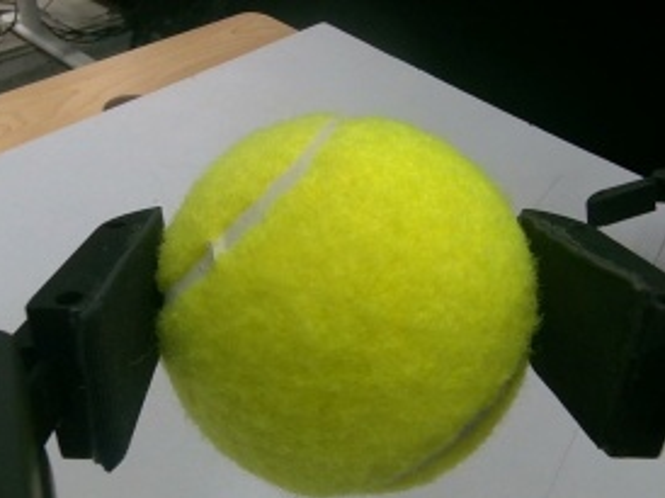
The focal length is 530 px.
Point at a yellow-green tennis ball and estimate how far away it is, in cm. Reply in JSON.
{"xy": [345, 270], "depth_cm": 7.8}
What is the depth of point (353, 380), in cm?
8.0
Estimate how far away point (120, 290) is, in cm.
8.4
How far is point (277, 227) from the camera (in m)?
0.081
